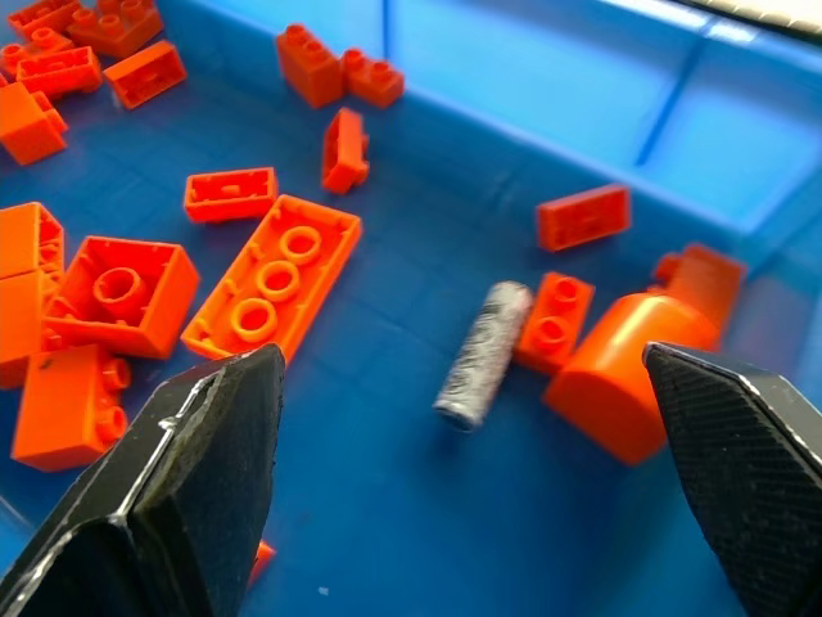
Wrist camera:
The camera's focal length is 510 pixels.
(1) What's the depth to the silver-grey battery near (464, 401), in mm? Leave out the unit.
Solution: 139
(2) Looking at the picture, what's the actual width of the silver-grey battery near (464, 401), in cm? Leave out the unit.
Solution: 1.4
